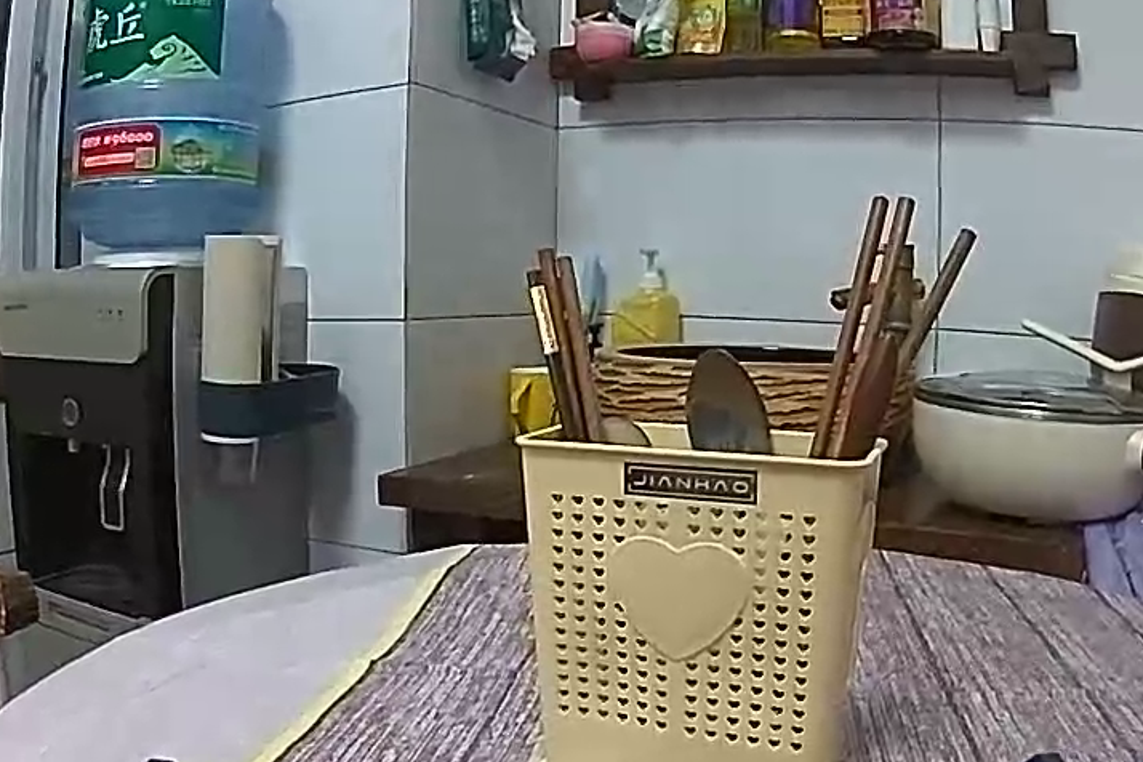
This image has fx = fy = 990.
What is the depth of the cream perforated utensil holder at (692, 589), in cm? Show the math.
True span ≈ 13.4 cm
Edges: (532, 601), (855, 637)
Apparent span = √((855 - 532)² + (637 - 601)²) = 325 px
Depth = focal length · true span / apparent span = 990 · 13.4 / 325 = 40.8 cm
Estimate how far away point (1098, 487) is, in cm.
86.3
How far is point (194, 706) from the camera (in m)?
0.492
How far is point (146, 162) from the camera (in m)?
1.050
